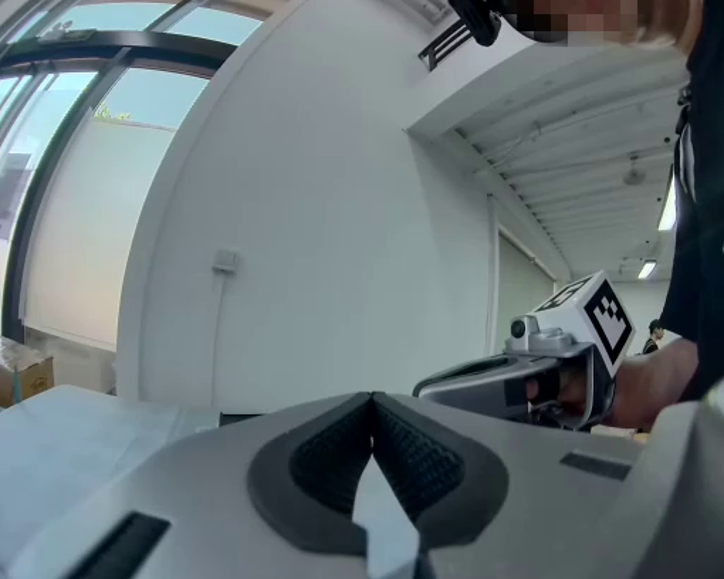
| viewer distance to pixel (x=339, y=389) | 97.9 centimeters |
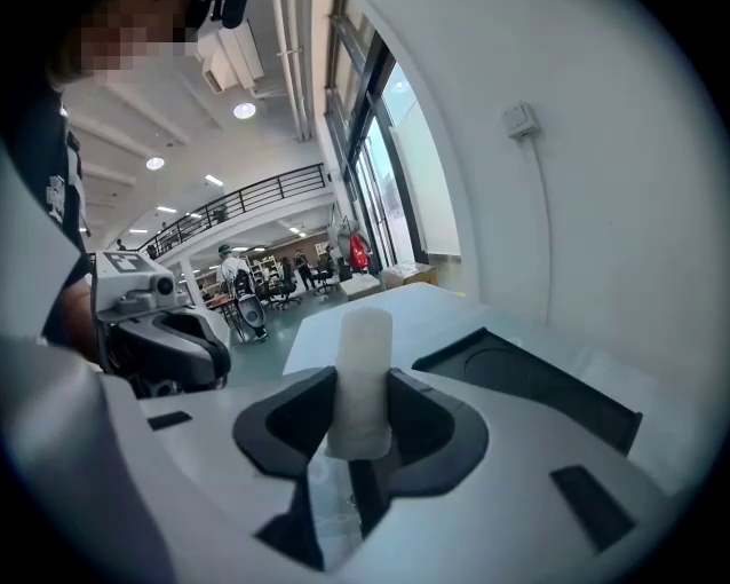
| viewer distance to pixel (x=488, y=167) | 42.2 centimeters |
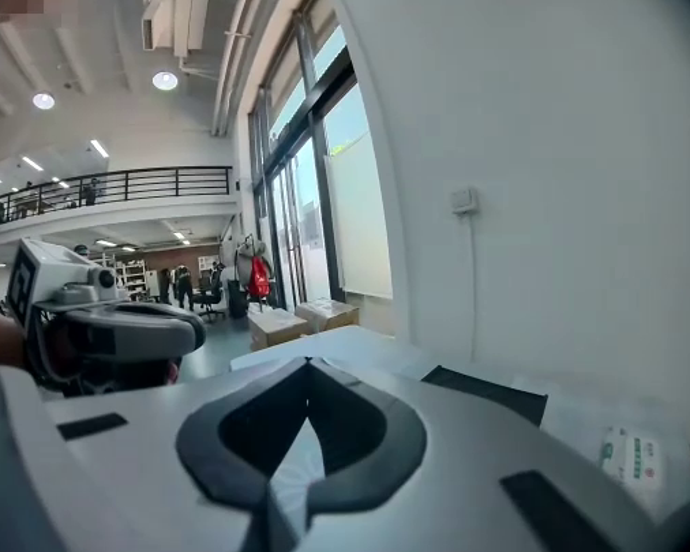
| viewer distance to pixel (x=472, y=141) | 59.9 centimeters |
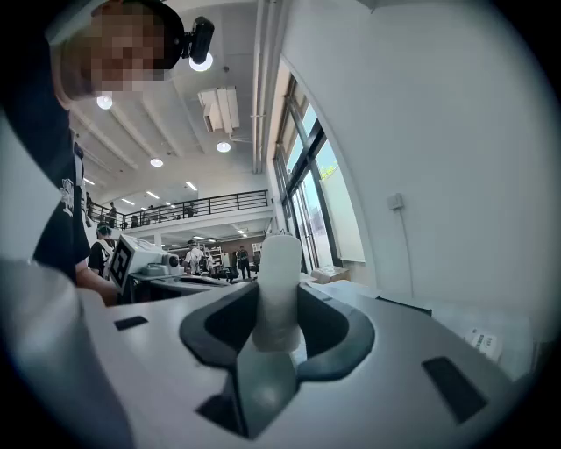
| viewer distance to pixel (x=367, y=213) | 90.6 centimeters |
